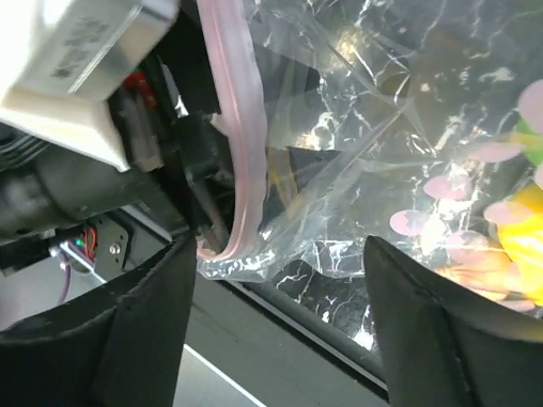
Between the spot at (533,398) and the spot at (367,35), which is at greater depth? spot at (367,35)
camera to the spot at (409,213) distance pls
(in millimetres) 360
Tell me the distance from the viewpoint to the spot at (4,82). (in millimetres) 99
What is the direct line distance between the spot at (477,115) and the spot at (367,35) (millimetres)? 109
